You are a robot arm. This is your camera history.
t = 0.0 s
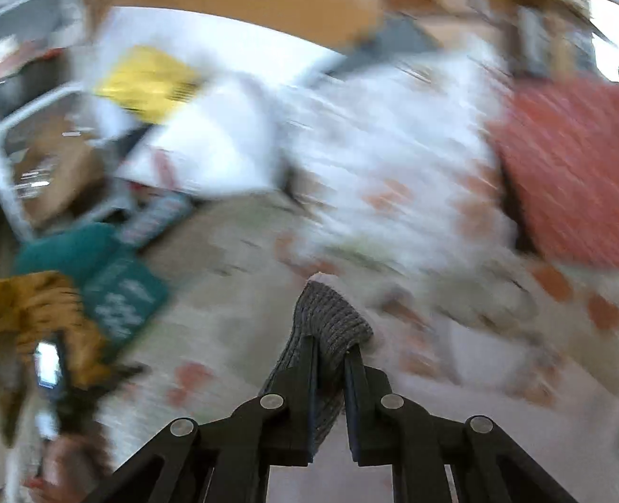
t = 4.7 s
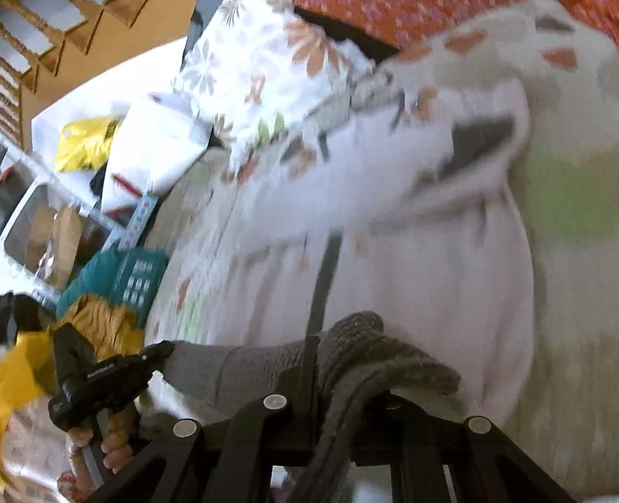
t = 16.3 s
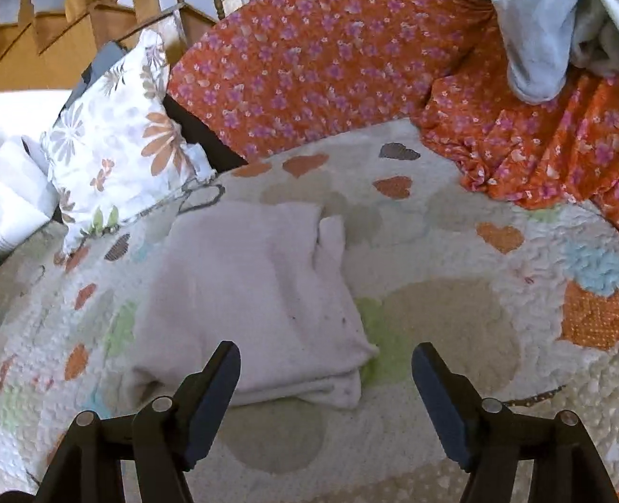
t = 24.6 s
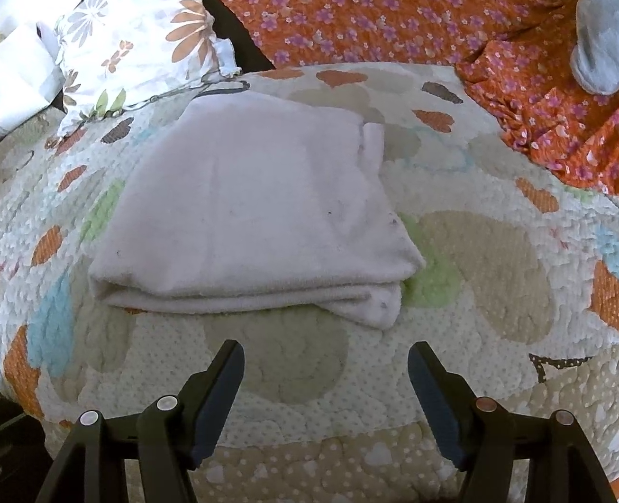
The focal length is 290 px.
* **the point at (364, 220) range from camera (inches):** 6.8
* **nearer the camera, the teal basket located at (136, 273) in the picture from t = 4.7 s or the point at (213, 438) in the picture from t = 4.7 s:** point at (213, 438) in the picture from t = 4.7 s
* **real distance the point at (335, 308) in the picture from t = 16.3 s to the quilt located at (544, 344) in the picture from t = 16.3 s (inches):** 6.9
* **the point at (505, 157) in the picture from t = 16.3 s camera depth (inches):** 13.6
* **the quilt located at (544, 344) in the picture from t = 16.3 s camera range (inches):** 6.6
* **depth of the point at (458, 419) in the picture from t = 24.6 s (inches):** 2.4
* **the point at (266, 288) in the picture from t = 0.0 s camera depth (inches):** 22.1
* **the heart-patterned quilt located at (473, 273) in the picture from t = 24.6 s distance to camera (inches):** 7.3
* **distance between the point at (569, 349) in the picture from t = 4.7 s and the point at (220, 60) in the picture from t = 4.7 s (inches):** 31.3
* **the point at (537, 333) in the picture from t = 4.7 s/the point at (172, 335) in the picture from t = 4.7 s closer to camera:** point at (537, 333) in the picture from t = 4.7 s
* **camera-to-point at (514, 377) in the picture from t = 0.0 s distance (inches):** 11.1
